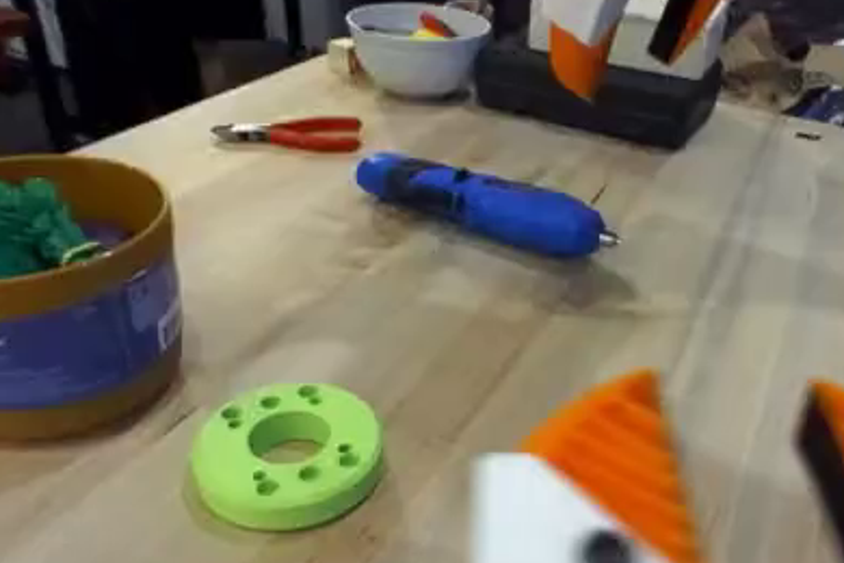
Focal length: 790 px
Now find how far the bucket @ (40, 354) is from the green disc @ (275, 496).
Options: 12.4 centimeters | 22.7 centimeters | 41.5 centimeters
12.4 centimeters

For a 3.9 centimeters opening, is the green disc narrow enough?
Options: No | Yes
No

depth check: the bucket vs the white bowl, which is farther
Options: the bucket | the white bowl
the white bowl

